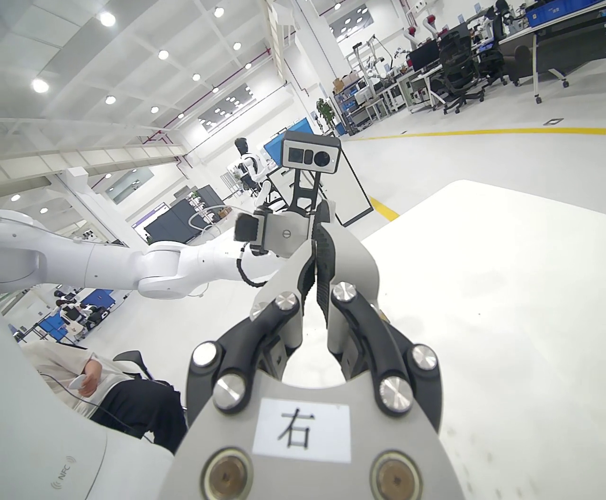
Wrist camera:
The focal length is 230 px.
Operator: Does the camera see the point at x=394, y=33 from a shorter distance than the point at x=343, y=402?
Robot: No
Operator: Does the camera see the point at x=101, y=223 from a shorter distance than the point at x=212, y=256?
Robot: No
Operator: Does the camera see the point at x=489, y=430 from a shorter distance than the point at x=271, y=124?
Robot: Yes
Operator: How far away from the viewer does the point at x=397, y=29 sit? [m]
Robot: About 5.83m
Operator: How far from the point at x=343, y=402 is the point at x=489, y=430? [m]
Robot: About 0.26m
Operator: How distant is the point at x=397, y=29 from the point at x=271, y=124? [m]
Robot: About 4.31m
